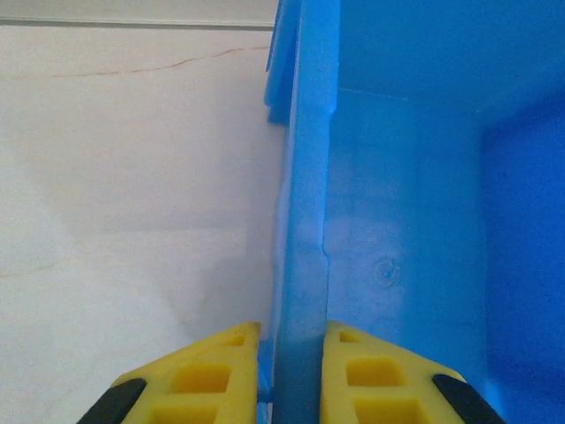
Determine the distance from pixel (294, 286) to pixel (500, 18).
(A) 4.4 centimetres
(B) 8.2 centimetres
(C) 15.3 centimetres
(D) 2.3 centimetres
(C) 15.3 centimetres
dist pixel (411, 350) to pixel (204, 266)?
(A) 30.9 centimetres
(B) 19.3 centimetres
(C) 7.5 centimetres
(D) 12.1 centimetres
(D) 12.1 centimetres
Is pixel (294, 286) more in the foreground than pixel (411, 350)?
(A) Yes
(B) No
(A) Yes
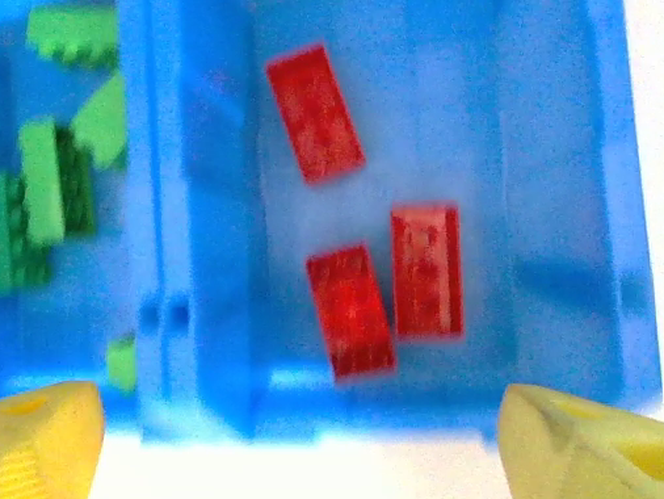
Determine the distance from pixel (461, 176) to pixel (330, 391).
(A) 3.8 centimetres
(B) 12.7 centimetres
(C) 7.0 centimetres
(B) 12.7 centimetres
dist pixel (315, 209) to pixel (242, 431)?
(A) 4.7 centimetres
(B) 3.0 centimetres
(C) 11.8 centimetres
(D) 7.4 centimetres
(C) 11.8 centimetres
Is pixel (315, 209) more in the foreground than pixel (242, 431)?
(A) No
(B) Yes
(A) No
